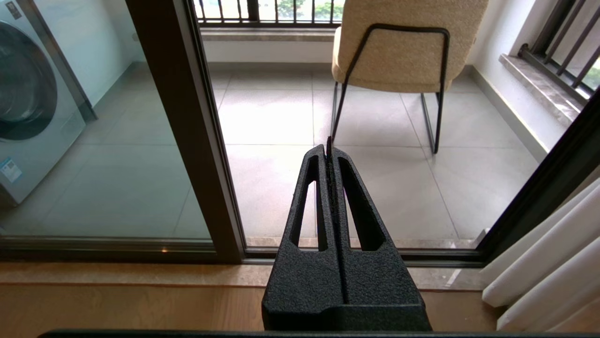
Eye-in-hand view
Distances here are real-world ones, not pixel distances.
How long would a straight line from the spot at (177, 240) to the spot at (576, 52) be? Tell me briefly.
Just about 6.8 ft.

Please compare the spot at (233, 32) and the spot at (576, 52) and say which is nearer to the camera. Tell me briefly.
Looks like the spot at (576, 52).

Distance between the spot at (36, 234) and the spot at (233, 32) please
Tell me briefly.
approx 5.3 ft

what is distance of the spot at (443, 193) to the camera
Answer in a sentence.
That's 4.8 ft.

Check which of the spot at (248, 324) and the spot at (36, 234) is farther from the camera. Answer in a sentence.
The spot at (36, 234) is the farther one.

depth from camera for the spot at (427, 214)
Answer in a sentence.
I'd estimate 4.5 ft.

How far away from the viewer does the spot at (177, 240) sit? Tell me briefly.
Looks like 3.7 ft.

